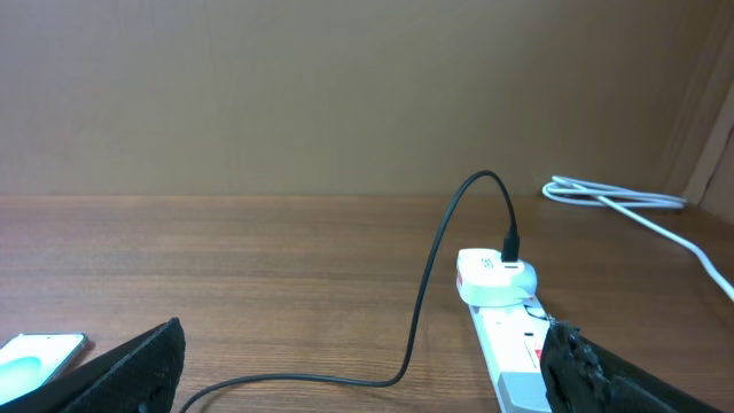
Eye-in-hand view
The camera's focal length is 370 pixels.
**Question:** what's the side-to-side gap from the fingers to the white adapter @ (496, 282)
**Answer:** right: 0.116m

**Question:** Which way, up or down in the wrist camera picture, should the jaws move so they point straight at the phone @ (37, 355)?
**Answer:** down

**Question:** How far ahead, along the approach direction, is the white adapter @ (496, 282) from the gripper fingers?
**Answer:** 0.200m

**Question:** Lateral offset, tool tip to the phone @ (37, 355)?
**Answer:** left: 0.277m

**Question:** How far ahead, along the approach direction, is the phone @ (37, 355) from the gripper fingers?
**Answer:** 0.157m

